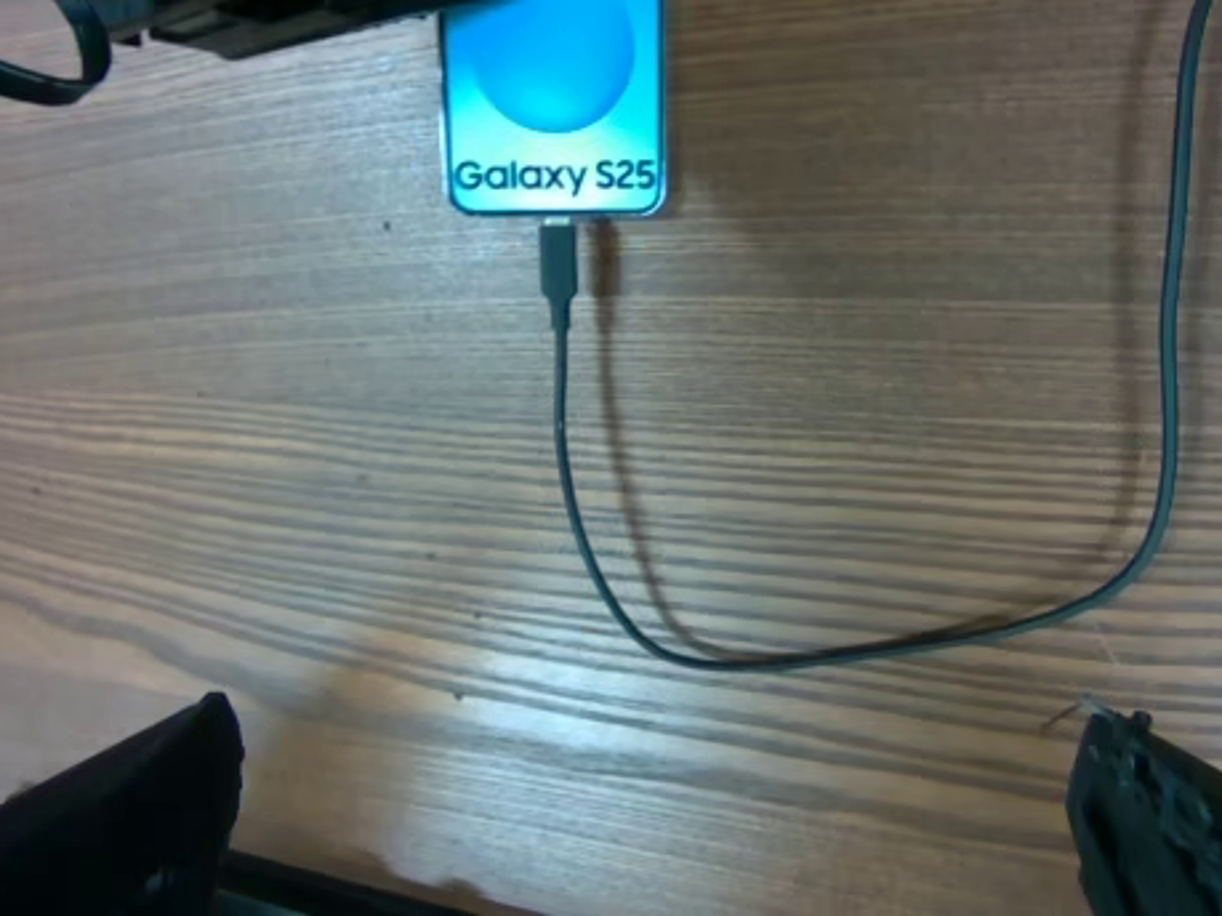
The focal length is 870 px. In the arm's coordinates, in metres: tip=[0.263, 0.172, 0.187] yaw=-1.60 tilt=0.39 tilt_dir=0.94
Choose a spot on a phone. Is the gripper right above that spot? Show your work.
Phone: at (549, 51)
Going straight down, the gripper lands at: (859, 421)
Error right in the picture ≈ -0.092 m
Error up in the picture ≈ 0.112 m
Picture right, in the arm's axes = (cos(yaw), sin(yaw)) = (cos(-1.60), sin(-1.60)) = (-0.029, -1.000)
Picture up, in the arm's axes = (-sin(yaw), cos(yaw)) = (1.000, -0.029)
Move = error right × picture right + error up × picture up = -0.092 × (-0.029, -1.000) + 0.112 × (1.000, -0.029) = (0.115, 0.089) m
New position = tip + move = (0.263, 0.172) + (0.115, 0.089) = (0.378, 0.261) m
Distance to move = √(0.115² + 0.089²) = 0.145 m
Lined up (within 0.02 m)? 0.145 ≥ 0.02, so no
